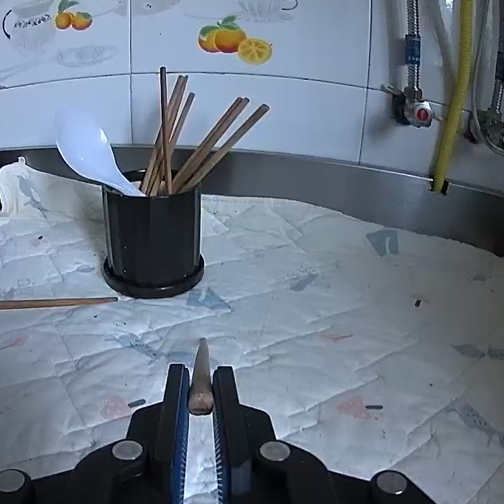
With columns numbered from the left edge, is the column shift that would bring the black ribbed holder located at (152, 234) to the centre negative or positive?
positive
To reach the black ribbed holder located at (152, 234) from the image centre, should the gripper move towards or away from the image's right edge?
away from
